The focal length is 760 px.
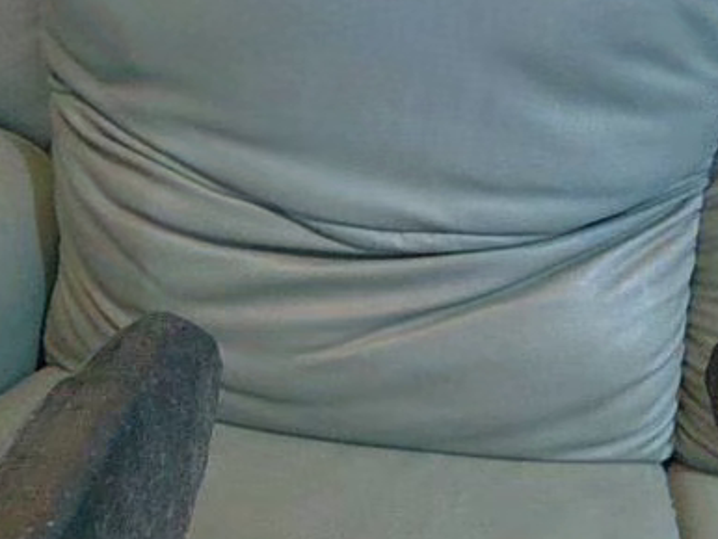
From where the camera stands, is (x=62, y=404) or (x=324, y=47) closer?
(x=62, y=404)

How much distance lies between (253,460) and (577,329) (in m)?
0.254

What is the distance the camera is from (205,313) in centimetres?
55.8

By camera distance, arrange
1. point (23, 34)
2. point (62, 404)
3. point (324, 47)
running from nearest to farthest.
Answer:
1. point (62, 404)
2. point (324, 47)
3. point (23, 34)

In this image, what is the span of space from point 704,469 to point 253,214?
38.7 centimetres

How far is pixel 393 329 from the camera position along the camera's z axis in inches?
21.45

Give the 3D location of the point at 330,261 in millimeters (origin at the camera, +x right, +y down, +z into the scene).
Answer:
(-20, -5, 542)

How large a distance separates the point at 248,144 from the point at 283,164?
2.8cm

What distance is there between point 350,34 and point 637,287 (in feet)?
0.906

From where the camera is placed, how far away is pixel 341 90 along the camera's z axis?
504 mm

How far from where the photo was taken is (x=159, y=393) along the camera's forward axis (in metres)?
0.079

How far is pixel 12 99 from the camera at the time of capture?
660 millimetres

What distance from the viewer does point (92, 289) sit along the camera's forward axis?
1.967 ft

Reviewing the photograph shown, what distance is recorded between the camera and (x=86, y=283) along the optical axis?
23.70 inches

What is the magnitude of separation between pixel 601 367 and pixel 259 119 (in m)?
0.302

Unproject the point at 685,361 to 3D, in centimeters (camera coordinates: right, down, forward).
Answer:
(25.2, 7.2, 57.1)

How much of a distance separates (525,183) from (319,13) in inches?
6.92

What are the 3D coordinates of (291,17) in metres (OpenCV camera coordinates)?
(-0.042, -0.159, 0.492)

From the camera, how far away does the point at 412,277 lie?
0.540 m

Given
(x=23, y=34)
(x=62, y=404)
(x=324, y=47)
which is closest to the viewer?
(x=62, y=404)

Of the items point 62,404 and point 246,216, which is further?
point 246,216

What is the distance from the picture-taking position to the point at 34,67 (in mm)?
647
